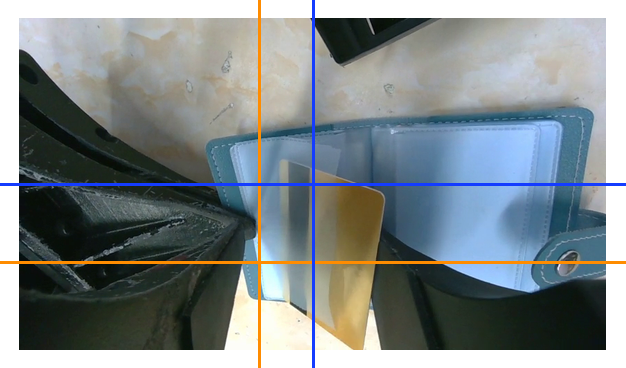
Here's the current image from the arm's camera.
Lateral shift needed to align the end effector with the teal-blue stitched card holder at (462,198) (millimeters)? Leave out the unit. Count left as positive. -68
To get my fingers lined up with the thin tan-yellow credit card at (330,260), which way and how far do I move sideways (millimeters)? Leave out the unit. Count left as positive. -12
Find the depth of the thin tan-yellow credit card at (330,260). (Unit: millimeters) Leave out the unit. 134
